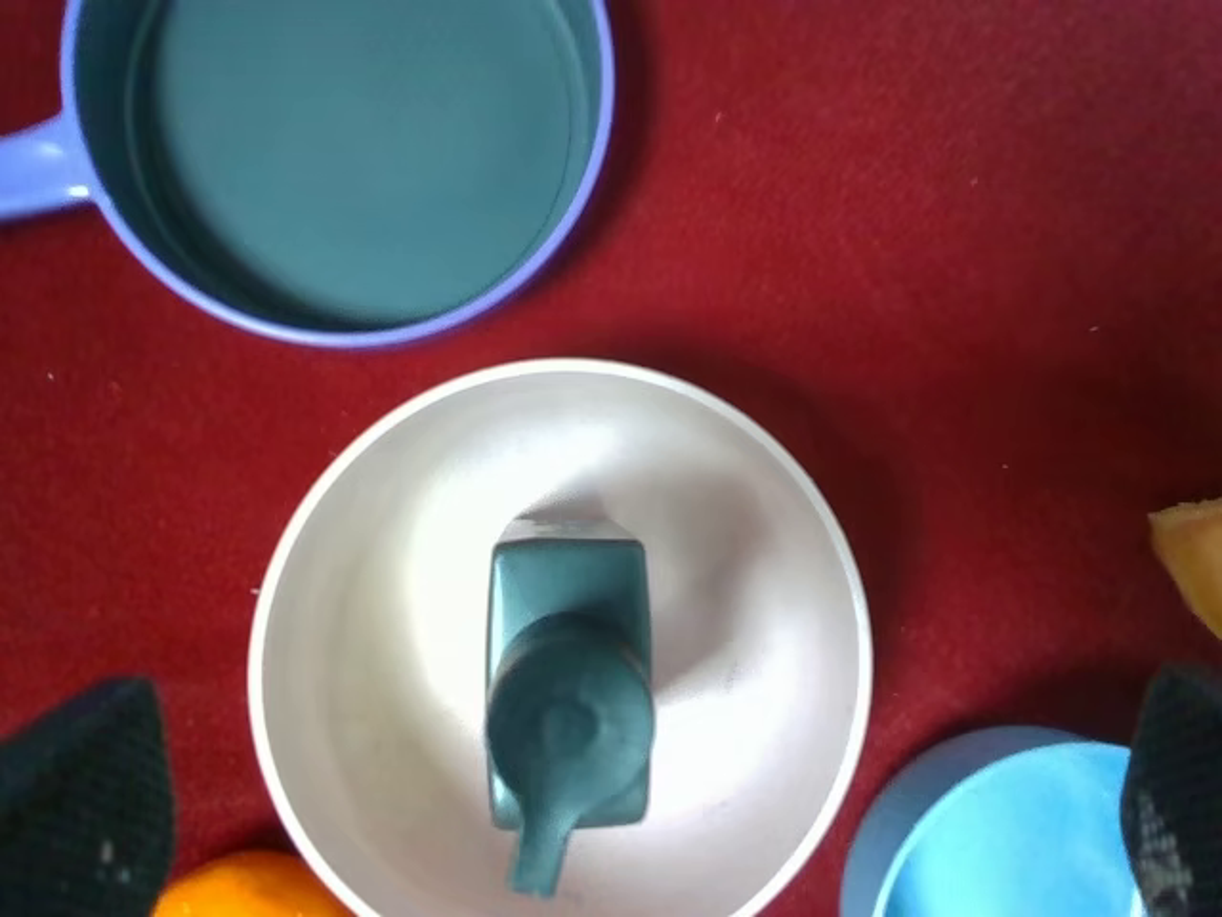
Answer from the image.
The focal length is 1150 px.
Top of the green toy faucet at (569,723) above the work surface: 14.9 cm
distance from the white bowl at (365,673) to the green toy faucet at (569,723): 13.5 cm
